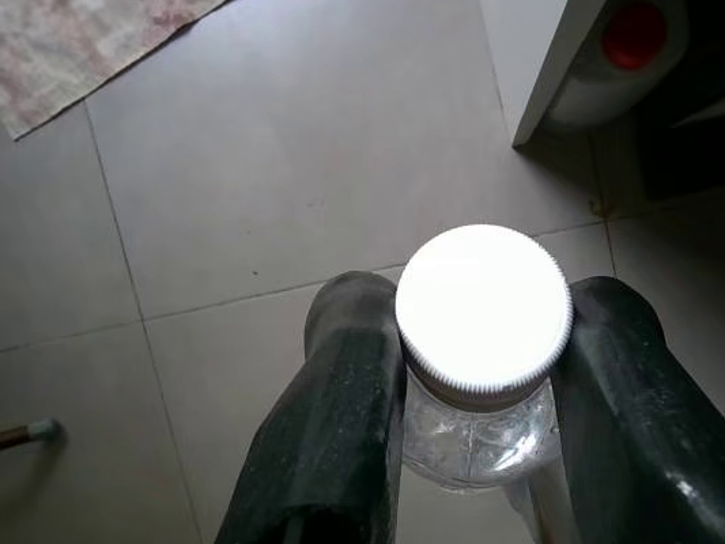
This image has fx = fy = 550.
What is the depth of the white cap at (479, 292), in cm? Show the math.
Physical span ≈ 3.0 cm
Opposite edges: (461, 227), (510, 404)
Span in pixels = √((510 - 461)² + (404 - 227)²) = 184 px
Depth = focal length × physical span / span in pixels = 550 × 3.0 / 184 = 9.0 cm
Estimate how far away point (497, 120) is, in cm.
61.5
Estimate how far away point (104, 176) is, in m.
0.683
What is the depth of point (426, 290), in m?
0.085
